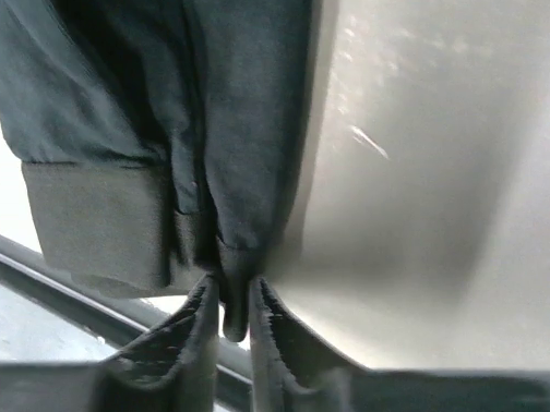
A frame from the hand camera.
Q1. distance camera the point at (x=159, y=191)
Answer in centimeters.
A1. 12.9 centimeters

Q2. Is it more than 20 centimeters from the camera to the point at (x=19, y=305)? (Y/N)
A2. Y

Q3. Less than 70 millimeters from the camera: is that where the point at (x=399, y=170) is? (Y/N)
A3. N

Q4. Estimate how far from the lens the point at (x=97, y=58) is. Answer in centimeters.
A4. 11.0 centimeters

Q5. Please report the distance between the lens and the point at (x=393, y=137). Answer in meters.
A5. 0.111 meters

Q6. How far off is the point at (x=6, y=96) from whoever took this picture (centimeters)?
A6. 12.3 centimeters

